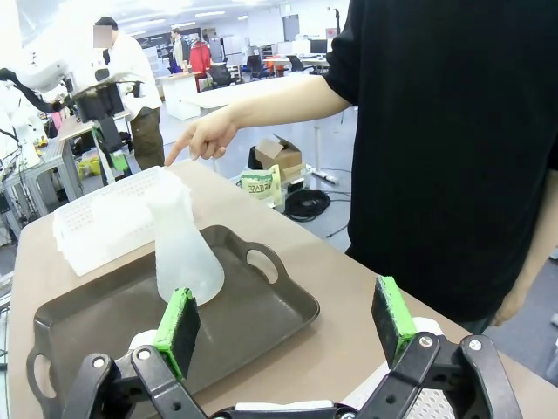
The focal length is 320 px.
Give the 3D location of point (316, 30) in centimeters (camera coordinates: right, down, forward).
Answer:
(80.2, -414.5, 613.7)

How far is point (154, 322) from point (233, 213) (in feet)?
0.989

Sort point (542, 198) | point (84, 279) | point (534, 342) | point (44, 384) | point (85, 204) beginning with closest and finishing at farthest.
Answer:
point (44, 384) < point (542, 198) < point (84, 279) < point (85, 204) < point (534, 342)

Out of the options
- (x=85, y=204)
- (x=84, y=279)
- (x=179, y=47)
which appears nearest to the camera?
(x=84, y=279)

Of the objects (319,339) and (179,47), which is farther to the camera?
(179,47)

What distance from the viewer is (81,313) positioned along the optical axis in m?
0.428

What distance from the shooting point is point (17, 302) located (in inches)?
17.72

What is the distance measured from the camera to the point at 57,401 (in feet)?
0.945

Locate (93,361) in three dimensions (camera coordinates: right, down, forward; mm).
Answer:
(-60, 47, 82)

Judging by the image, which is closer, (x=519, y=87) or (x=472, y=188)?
(x=519, y=87)

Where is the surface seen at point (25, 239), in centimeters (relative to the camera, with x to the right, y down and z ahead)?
(-67.8, 6.0, 64.5)

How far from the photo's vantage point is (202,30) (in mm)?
5470

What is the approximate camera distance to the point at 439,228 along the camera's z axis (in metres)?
0.420

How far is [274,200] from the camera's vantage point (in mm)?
2177

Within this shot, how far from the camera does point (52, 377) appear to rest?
12.65 inches

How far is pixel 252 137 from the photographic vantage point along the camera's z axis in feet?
12.943

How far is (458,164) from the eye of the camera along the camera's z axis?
0.362 meters

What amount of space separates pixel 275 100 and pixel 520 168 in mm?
412

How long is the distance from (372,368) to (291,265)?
218 millimetres

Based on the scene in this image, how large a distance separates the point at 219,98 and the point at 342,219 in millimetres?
1149

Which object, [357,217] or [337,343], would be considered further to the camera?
[357,217]

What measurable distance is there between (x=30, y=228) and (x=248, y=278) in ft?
2.259

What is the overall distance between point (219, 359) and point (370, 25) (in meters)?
0.505
